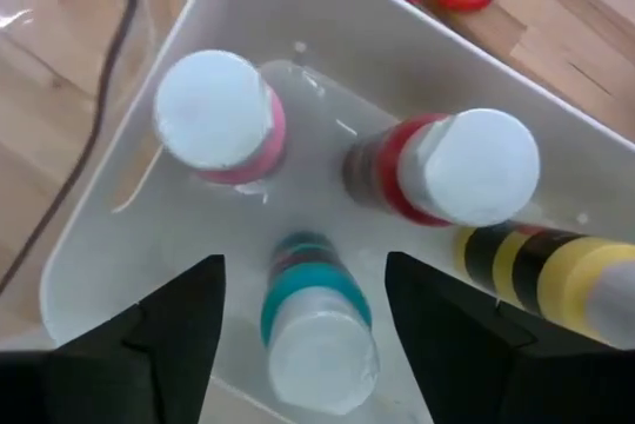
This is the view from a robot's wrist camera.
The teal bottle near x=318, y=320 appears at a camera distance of 91 millimetres.
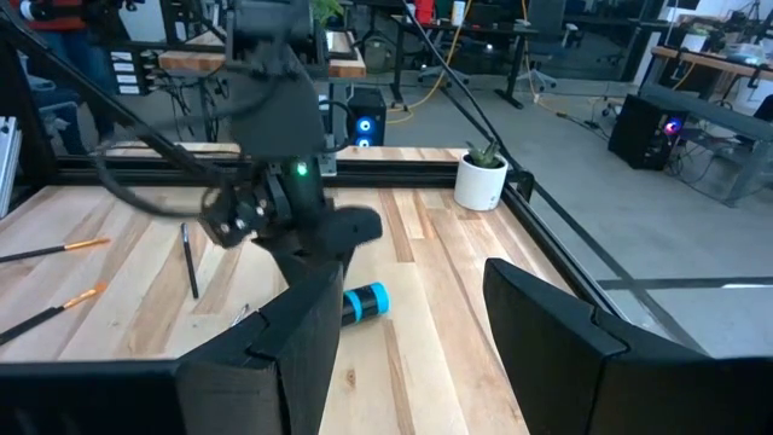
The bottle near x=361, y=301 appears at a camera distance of 397 millimetres.
